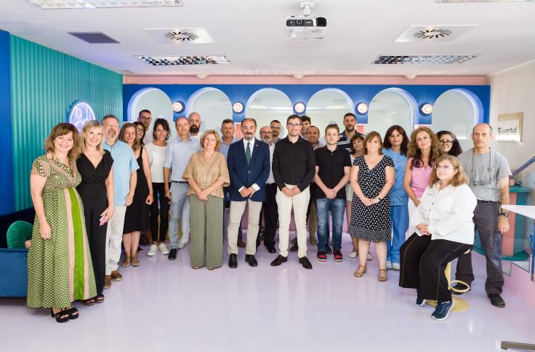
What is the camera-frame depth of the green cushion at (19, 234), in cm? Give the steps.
Opposite edges: (19, 220), (19, 249)
Actual span across the view ≈ 28.7 cm
Apparent span = 249 − 220 = 29 px
Focal length ≈ 380 px
Distance = focal length × actual span / apparent span = 380 × 28.7 / 29 = 376.1 cm
